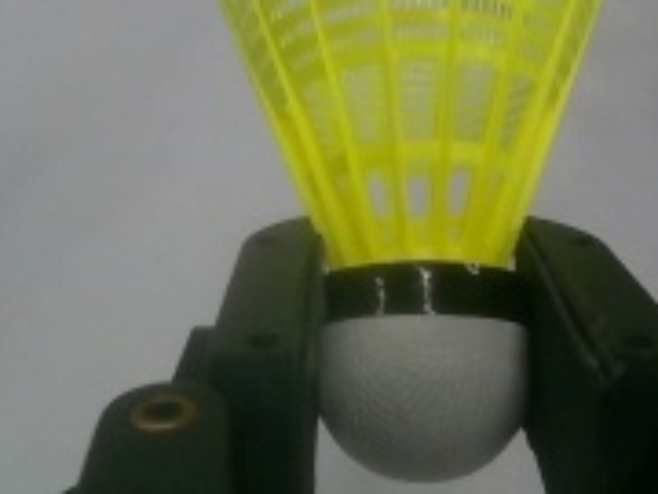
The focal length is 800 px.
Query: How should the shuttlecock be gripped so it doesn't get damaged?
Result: Gently, by its firm base, without crushing the skirt.
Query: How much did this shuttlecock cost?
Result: I can't tell its price from the photo.
Query: As seen in the photo, which lies farther from the camera: the surface at (436, 85) or the surface at (641, 60)?
Result: The surface at (641, 60).
Query: Let me know how far beyond the surface at (319, 34) the surface at (634, 225) sits along the viewing direction. Answer in cm.
Result: 21.9 centimetres.
Query: How far away does the surface at (151, 236) sit from the point where this was shot? Answer in cm.
Result: 26.1 centimetres.
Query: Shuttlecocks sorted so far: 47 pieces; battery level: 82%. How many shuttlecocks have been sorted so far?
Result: 47 pieces.
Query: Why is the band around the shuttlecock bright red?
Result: It isn't red; the band is black.
Query: Let me know the depth of the yellow skirt near (414, 56). Answer in cm.
Result: 9.1 centimetres.
